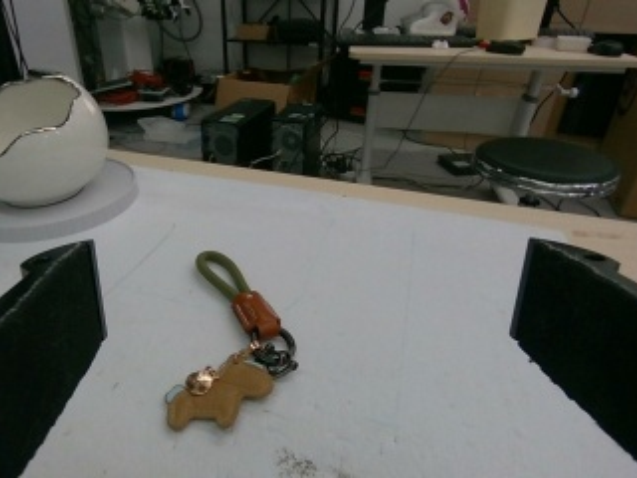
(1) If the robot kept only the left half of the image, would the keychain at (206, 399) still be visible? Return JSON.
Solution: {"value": "yes"}
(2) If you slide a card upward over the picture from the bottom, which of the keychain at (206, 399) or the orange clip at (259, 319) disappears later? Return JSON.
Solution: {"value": "the orange clip"}
